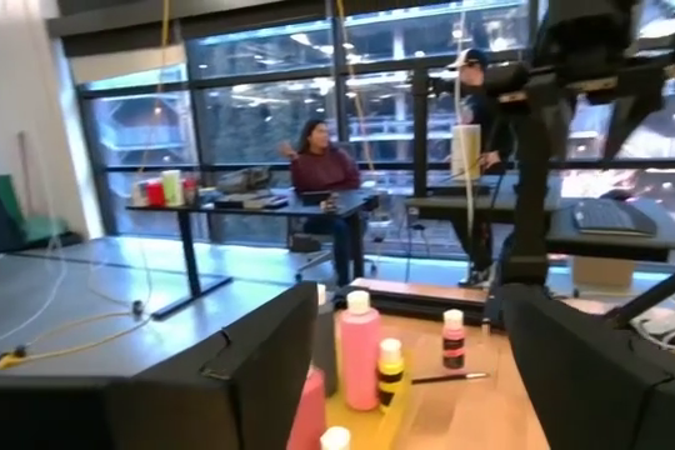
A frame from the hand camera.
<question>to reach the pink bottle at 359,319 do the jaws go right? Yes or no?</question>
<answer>No.</answer>
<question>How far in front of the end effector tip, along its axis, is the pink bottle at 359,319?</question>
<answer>360 mm.</answer>
